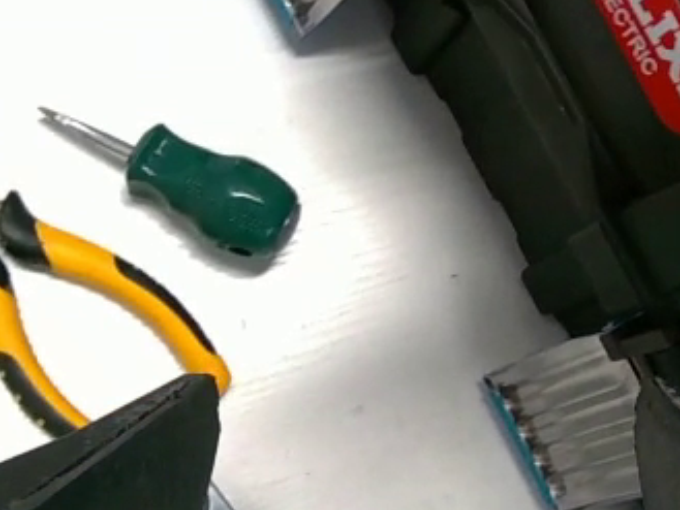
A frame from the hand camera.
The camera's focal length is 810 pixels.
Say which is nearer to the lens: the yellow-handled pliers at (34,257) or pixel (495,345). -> yellow-handled pliers at (34,257)
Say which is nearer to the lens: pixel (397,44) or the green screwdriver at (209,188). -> green screwdriver at (209,188)
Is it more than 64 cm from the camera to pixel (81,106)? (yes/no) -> No.
